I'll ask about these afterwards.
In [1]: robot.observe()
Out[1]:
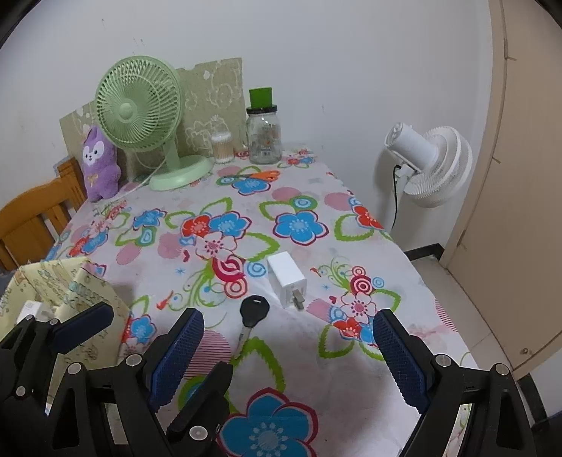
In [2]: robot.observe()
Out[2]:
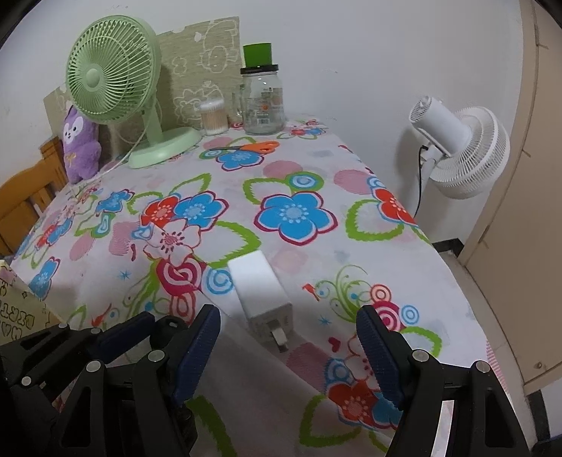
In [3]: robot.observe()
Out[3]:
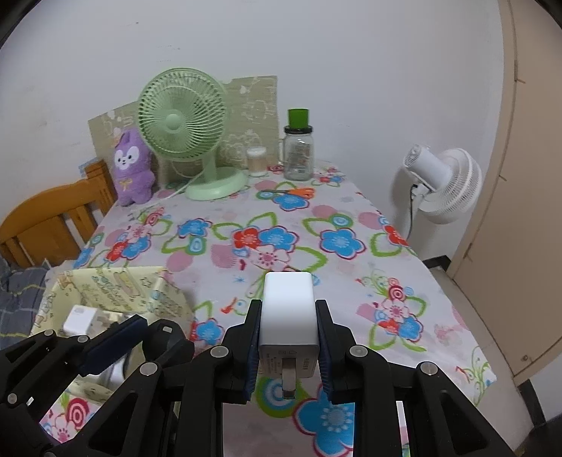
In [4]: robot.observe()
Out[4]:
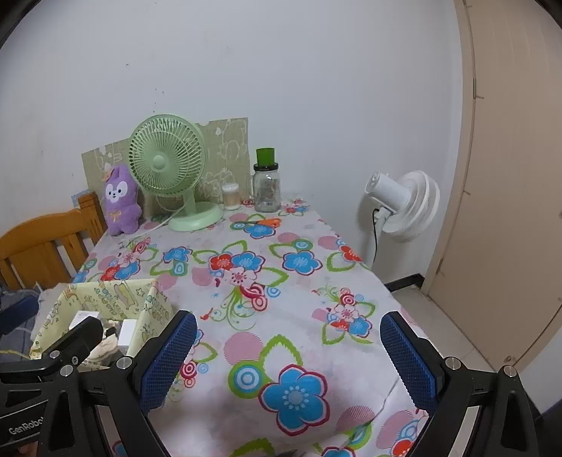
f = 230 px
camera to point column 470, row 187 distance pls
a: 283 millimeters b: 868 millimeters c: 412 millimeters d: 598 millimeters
b
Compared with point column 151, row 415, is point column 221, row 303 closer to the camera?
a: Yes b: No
b
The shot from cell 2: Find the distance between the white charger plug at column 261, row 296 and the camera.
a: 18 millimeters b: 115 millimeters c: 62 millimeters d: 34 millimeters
b
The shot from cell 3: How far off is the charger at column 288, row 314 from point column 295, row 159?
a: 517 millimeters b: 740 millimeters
a
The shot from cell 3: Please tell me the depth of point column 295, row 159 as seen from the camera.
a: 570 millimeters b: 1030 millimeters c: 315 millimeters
a
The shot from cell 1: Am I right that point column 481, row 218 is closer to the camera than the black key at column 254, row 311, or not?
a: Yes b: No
b
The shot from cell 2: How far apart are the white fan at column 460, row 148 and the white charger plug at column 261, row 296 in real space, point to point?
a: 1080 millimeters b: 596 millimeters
b
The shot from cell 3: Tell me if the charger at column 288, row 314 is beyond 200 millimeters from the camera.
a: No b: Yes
a
